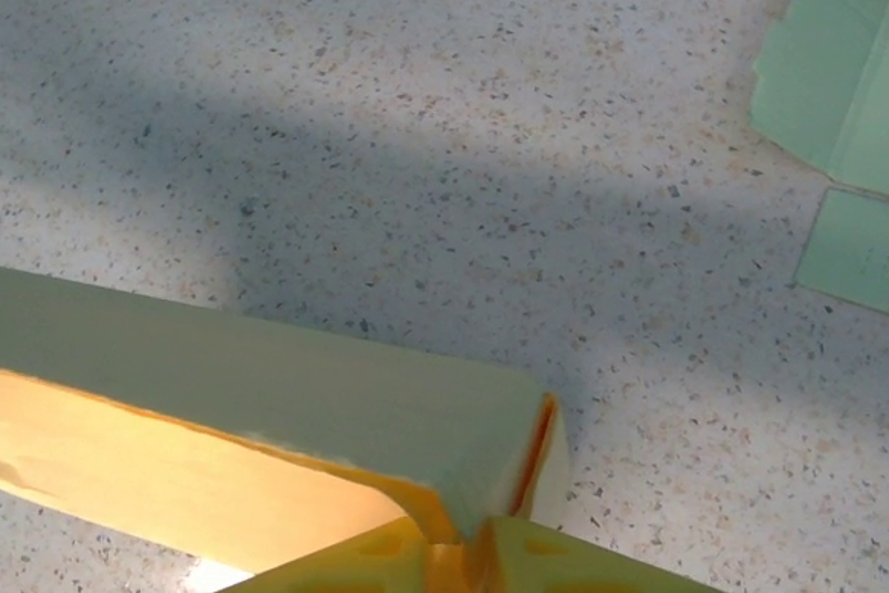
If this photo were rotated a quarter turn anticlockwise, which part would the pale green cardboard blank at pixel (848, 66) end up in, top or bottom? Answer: Top
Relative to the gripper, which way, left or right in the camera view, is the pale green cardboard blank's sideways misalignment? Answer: Right
